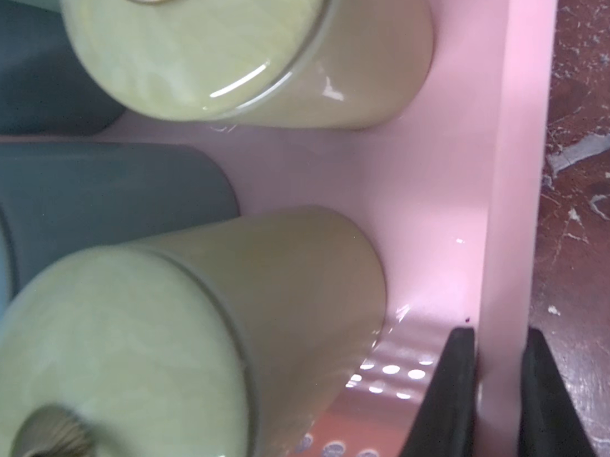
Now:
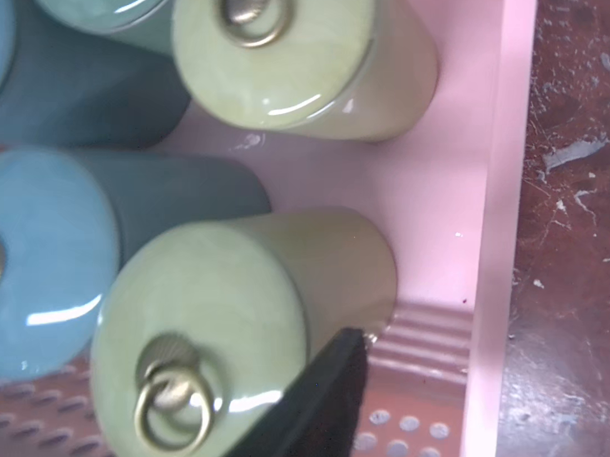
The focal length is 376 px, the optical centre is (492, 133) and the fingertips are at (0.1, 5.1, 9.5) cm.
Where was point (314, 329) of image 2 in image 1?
[261, 392]
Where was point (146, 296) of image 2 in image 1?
[30, 349]
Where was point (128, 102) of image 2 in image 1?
[60, 79]
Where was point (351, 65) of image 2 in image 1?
[298, 31]
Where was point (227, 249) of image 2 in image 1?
[139, 285]
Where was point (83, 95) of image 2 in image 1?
out of view
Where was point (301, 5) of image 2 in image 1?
out of view
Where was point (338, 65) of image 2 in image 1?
[280, 30]
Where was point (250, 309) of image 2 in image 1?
[167, 370]
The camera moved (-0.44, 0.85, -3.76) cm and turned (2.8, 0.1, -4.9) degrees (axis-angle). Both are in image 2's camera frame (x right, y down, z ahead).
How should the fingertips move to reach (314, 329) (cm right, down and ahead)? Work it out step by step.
In image 1: (261, 392)
Lens distortion: small
Corrected for the turn = (261, 392) rotated by (-2.8, -0.1, 4.9) degrees = (229, 399)
Shift in x = 229 − 314 = -85 px
Pixels from centre = 229 − 492 = -263 px
Depth = (focal length × move right − pixels from centre × move ahead) / shift = (376 × (-0.44) − (-263) × (-3.76)) / (-85) = (-165.44 − 988.88) / (-85) = -1154.32 / (-85) = 13.6 cm
Right of the camera ≈ -6.4 cm
Down from the camera ≈ 6.6 cm
From the fingertips = (right, down, depth) − fingertips = (-6.4, 6.6, 13.6) − (0.1, 5.1, 9.5) = (-6.5, 1.5, 4.1) cm
Between the fingers? no
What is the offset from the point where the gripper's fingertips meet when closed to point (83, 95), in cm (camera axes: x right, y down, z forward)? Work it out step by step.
In image 1: out of view, so can't triangulate
Depth by eye ≈ 18.0 cm
Right of the camera ≈ -19.7 cm
Down from the camera ≈ -1.7 cm
From the fingertips = (right, down, depth) − fingertips = (-19.7, -1.7, 18.0) − (0.1, 5.1, 9.5) = (-19.8, -6.8, 8.5) cm
Between the fingers? no
